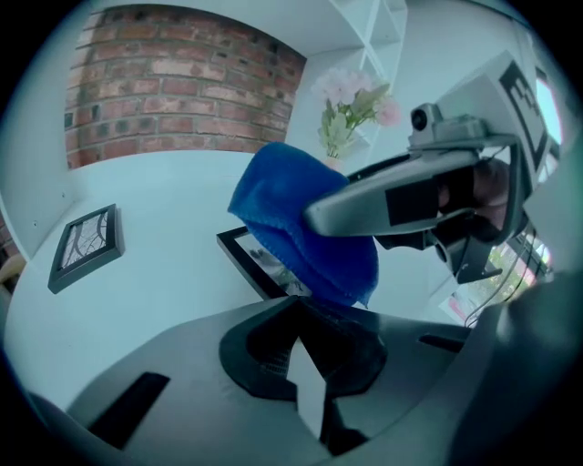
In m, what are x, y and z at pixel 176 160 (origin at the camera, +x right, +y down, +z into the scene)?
(-0.317, -0.191, 0.281)

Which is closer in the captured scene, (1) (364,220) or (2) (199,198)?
(1) (364,220)

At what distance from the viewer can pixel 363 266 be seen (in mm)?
113

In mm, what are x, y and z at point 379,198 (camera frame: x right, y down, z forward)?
(52, -19, 74)

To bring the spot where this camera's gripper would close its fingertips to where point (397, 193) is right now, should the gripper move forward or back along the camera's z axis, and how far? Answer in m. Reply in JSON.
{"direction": "back", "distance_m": 0.044}

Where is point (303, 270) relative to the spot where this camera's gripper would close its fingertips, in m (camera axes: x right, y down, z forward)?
(0.001, -0.019, 0.004)

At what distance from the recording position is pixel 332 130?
183 millimetres

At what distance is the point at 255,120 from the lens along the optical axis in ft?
1.384

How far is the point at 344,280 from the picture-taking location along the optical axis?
11.2 centimetres

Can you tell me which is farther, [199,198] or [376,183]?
[199,198]

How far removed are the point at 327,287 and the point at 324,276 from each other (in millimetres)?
10

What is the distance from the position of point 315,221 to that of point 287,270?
7.0 centimetres

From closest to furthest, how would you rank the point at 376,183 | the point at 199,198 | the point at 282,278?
the point at 376,183 → the point at 282,278 → the point at 199,198

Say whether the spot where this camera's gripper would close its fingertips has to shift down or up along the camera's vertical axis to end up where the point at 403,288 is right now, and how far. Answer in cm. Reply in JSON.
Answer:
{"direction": "down", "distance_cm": 5.4}

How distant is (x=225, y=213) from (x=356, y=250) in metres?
0.214

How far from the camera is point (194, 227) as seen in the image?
175 mm

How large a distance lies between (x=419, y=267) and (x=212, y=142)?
28.20 inches

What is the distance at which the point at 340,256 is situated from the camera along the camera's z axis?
0.113 m

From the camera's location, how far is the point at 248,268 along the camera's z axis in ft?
0.430

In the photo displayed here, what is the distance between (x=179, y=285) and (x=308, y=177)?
0.154 meters

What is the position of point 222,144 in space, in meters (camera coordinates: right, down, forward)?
(-0.246, -0.302, 0.400)

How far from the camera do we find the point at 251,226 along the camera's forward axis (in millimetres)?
108

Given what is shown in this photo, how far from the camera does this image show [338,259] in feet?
0.370

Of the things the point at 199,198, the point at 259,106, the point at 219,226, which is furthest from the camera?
the point at 259,106

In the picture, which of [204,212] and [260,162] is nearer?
[260,162]

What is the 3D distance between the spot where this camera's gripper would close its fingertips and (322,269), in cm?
2.7

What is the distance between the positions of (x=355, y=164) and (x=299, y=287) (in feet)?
1.990
